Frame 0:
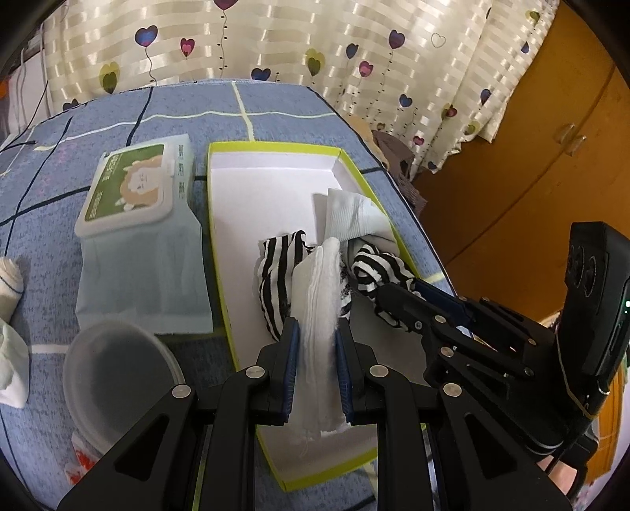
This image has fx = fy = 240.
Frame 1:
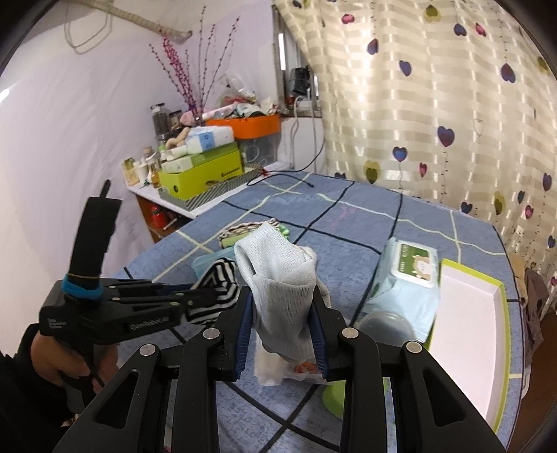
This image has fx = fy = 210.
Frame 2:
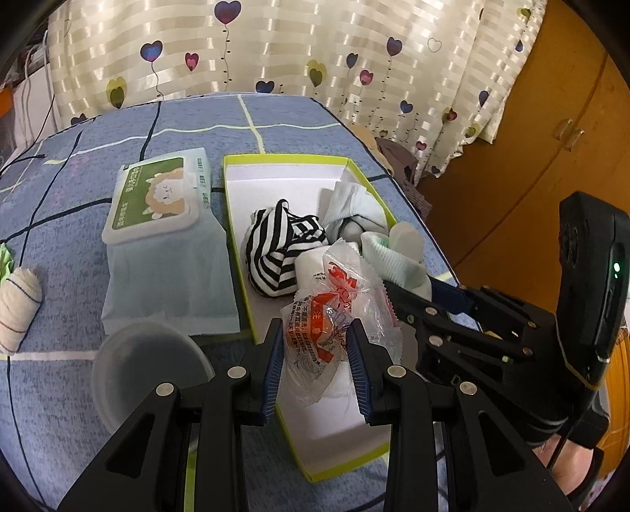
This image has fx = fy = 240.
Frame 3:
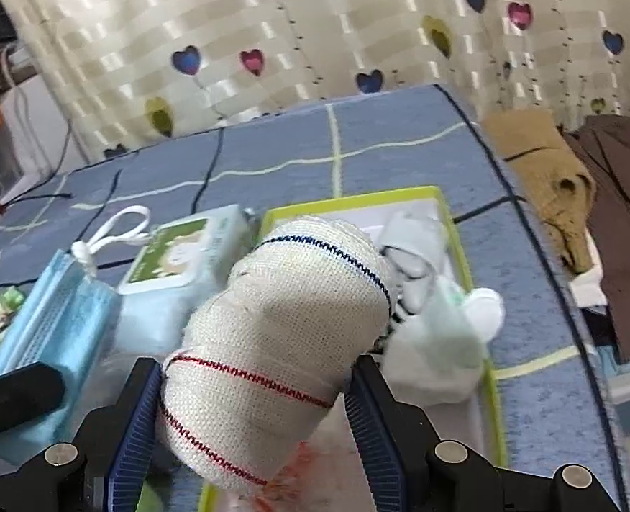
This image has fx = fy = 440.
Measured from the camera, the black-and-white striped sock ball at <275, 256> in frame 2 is 17.3 cm away.
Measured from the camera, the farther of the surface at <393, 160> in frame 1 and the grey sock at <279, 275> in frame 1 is the surface at <393, 160> in frame 1.
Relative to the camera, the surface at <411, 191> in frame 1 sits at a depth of 56.5 cm.
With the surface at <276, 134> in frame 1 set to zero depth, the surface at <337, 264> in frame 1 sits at -47.7 cm.
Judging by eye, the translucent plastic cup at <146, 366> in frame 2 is 9.4 cm from the camera.
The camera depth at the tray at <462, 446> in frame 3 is 8.3 cm.
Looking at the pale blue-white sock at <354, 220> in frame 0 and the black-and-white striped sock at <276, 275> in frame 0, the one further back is the pale blue-white sock.
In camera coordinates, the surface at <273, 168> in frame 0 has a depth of 24.8 cm.
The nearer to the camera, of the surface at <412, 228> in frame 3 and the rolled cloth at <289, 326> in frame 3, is the rolled cloth at <289, 326> in frame 3.
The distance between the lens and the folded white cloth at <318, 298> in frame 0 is 11.2 cm.
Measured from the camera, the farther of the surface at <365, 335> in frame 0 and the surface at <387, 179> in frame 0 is the surface at <387, 179> in frame 0.
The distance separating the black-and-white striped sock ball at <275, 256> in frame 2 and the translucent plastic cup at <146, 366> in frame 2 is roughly 11.4 cm.
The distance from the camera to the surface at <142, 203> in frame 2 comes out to 11.9 cm.
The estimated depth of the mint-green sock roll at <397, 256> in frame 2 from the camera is 14.7 cm.
